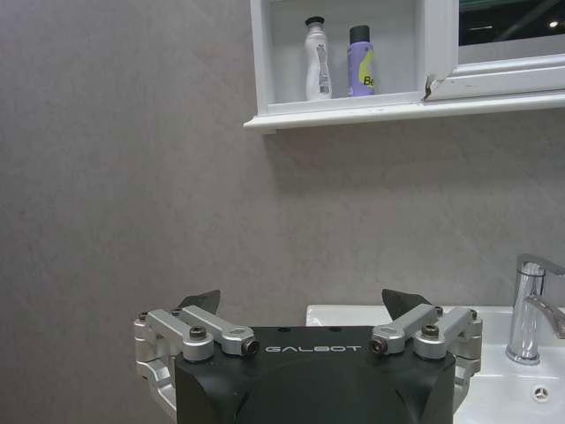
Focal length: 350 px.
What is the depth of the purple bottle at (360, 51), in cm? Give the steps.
Physical span ≈ 11.8 cm
Edges: (360, 25), (362, 95)
Span in the image = sqrt((362 - 360)^2 + (95 - 25)^2) = 70 px
Distance from the camera = focal length * physical span / span in the image = 350 * 11.8 / 70 = 59.0 cm
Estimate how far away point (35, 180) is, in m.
0.820
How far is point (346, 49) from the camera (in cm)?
64.7
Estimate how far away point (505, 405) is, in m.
0.567
